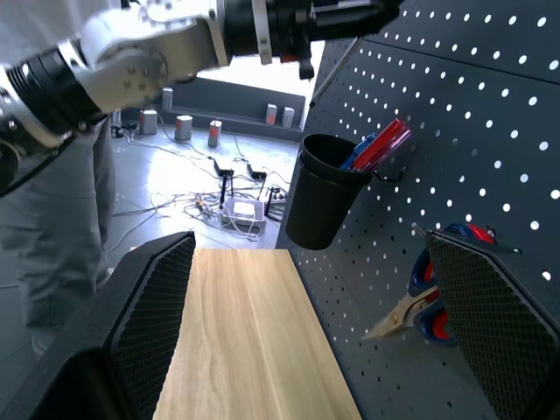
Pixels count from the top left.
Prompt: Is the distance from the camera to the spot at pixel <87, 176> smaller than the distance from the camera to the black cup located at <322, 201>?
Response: no

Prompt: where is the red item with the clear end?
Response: it's sticking out of the black cup on the pegboard.

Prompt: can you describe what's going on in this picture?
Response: a gripper is held over a light wooden surface beside a dark pegboard with a black cup and some scissors on it. part of a robot arm crosses the top left, near a person in grey trousers. cables and some small equipment are spread over the floor in the background.

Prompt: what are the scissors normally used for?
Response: cutting things like paper or tape

